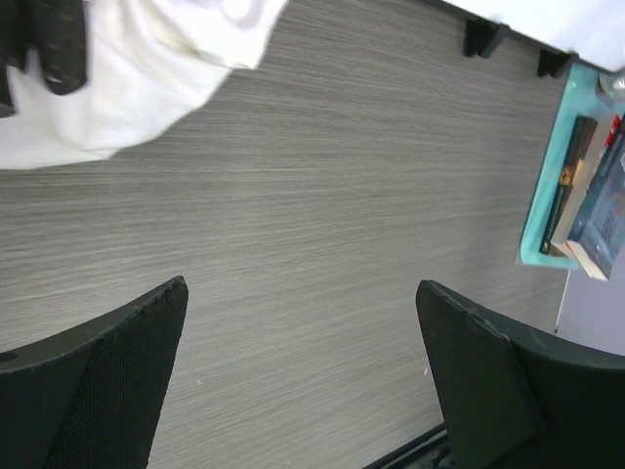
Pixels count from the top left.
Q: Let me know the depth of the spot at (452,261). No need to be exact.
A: Estimated at 435 millimeters.
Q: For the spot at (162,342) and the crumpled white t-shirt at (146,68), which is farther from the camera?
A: The crumpled white t-shirt at (146,68).
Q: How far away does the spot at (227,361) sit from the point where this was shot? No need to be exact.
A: 294 millimeters, roughly.
